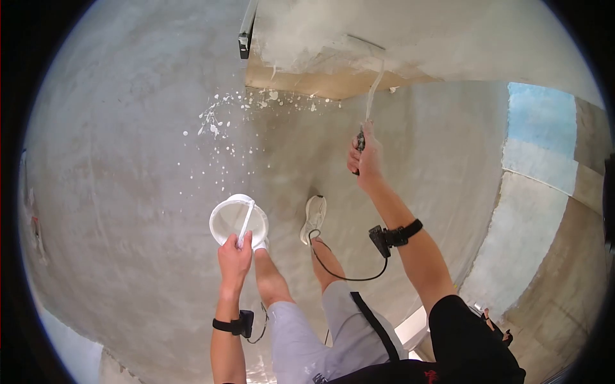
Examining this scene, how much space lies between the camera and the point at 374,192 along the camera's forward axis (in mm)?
376

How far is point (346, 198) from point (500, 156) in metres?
3.03

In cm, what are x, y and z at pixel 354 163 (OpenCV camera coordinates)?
(7.6, -8.4, 40.1)

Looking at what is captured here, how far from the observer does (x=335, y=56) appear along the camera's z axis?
15.63 inches

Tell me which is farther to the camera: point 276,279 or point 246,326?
point 276,279

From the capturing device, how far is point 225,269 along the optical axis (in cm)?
38.7

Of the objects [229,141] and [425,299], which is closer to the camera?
[425,299]

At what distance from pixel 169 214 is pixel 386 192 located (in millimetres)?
1025

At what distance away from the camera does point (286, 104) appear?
33.54 inches

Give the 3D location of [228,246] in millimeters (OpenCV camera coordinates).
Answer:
(-205, 99, 408)

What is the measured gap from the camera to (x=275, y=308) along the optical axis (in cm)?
57.5

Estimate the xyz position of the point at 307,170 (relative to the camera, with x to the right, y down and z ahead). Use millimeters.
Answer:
(-58, -174, 1031)

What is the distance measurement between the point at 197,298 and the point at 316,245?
93.9 cm

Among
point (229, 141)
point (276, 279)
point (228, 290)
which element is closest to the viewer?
point (228, 290)

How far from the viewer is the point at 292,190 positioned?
3.390ft

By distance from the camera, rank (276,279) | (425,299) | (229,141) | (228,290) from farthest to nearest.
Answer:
(229,141)
(276,279)
(228,290)
(425,299)

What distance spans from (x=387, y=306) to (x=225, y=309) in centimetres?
195.2

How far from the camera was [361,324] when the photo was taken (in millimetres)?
495

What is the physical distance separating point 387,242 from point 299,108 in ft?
2.53

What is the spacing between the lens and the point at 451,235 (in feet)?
6.45

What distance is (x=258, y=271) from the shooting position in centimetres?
78.4

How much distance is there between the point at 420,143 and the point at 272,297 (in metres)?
1.36
